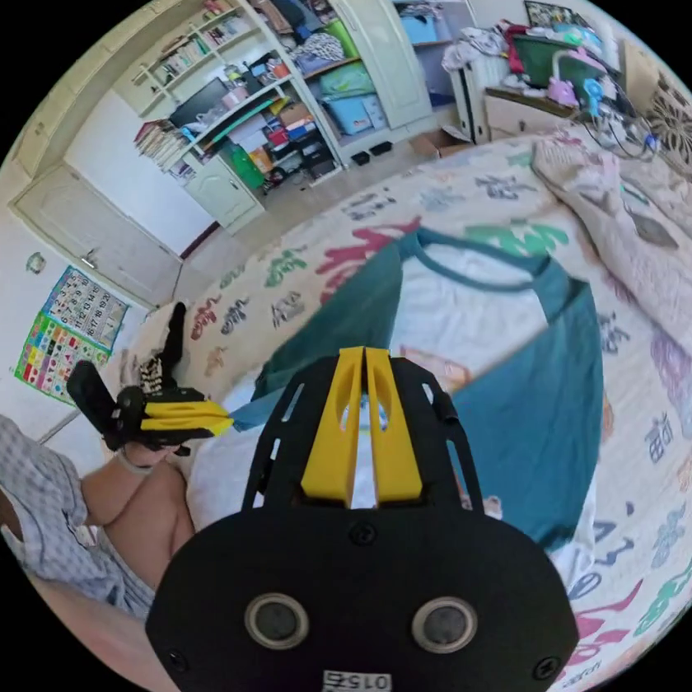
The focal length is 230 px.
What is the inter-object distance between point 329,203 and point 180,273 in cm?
187.9

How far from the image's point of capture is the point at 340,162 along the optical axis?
1480 millimetres

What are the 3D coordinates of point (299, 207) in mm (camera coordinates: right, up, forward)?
(-346, 984, 1482)

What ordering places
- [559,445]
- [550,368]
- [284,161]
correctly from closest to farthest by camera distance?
[559,445]
[550,368]
[284,161]

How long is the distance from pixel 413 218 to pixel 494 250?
0.161m

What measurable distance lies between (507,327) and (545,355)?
0.184 ft

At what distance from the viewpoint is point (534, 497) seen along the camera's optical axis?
0.475ft

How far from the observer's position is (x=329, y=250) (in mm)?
419

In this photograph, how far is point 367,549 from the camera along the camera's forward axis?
3.9cm

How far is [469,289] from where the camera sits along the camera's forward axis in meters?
0.265

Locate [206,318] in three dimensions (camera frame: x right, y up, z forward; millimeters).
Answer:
(-343, 69, 515)

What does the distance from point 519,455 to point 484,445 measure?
0.125 feet

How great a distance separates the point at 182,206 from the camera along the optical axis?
1.830m

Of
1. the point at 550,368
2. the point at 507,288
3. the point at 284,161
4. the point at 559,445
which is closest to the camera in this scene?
the point at 559,445

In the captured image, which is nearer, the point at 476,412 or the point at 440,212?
the point at 476,412

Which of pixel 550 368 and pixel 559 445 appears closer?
pixel 559 445

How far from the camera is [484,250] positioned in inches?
10.63

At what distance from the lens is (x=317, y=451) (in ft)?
0.226

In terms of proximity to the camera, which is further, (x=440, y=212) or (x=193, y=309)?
(x=193, y=309)

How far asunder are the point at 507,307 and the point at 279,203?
1983 millimetres

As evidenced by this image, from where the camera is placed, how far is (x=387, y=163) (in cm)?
130.3

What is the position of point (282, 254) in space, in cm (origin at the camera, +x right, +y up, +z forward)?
(-14.1, 19.9, 48.3)

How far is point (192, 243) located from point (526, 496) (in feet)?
10.264
